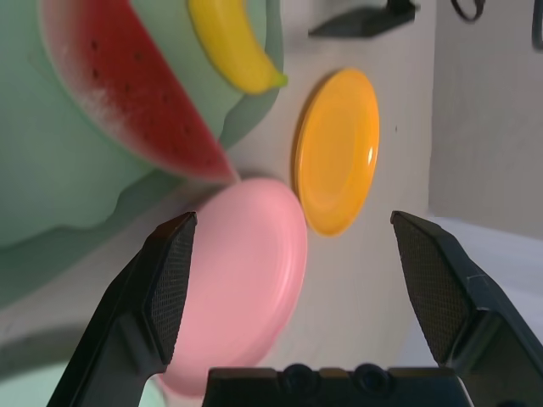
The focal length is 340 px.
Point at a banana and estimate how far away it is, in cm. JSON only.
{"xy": [221, 23], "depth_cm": 21.3}
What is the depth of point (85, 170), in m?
0.184
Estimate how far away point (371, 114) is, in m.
0.404
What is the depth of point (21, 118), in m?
0.157
